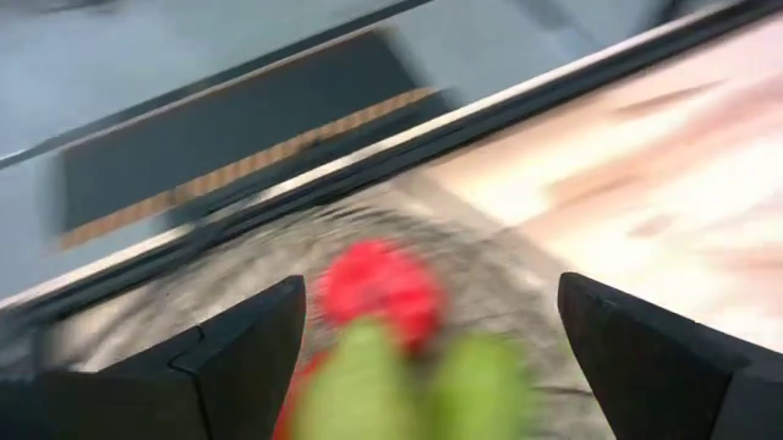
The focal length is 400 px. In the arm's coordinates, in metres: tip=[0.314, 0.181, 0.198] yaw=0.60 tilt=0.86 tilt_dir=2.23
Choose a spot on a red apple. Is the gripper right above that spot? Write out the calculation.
Red apple: pixel (382, 291)
Going straight down, the gripper lands at: (430, 386)
Gap right in the image ≈ -0.028 m
Gap up in the image ≈ 0.047 m
Image right, in the arm's axes = (cos(yaw), sin(yaw)) = (cos(0.60), sin(0.60)) = (0.825, 0.565)
Image up, in the arm's axes = (-sin(yaw), cos(yaw)) = (-0.565, 0.825)
Move = gap right × image right + gap up × image up = -0.028 × (0.825, 0.565) + 0.047 × (-0.565, 0.825) = (-0.050, 0.023) m
New position = tip + move = (0.314, 0.181) + (-0.050, 0.023) = (0.264, 0.204) m
Distance to move = √((-0.050)² + 0.023²) = 0.055 m
Lined up (within 0.02 m)? 0.055 ≥ 0.02, so no
